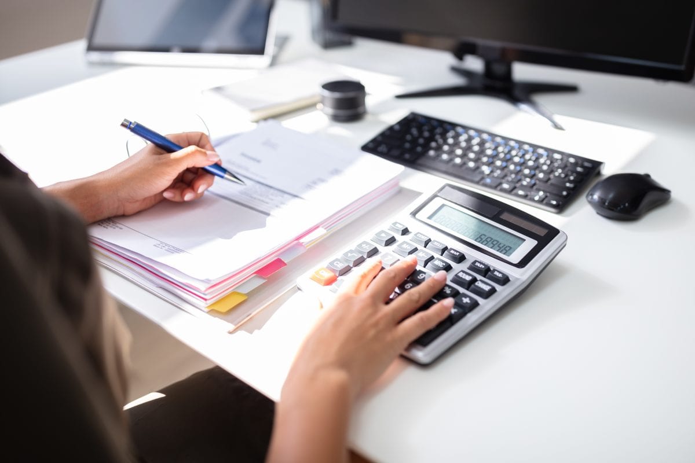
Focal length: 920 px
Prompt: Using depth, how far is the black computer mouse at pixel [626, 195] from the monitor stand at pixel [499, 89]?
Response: In the real scene, the black computer mouse at pixel [626, 195] and the monitor stand at pixel [499, 89] are separated by 29.2 centimetres, point to point.

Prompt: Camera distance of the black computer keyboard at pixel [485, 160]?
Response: The range from the camera to the black computer keyboard at pixel [485, 160] is 84.0 centimetres.

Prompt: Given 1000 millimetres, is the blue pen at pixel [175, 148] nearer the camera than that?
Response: yes

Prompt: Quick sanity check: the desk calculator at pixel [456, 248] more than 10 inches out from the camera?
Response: yes

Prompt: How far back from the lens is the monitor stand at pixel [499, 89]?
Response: The distance from the camera to the monitor stand at pixel [499, 89] is 101.7 centimetres.

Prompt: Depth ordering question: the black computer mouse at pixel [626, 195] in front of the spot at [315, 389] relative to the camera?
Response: no

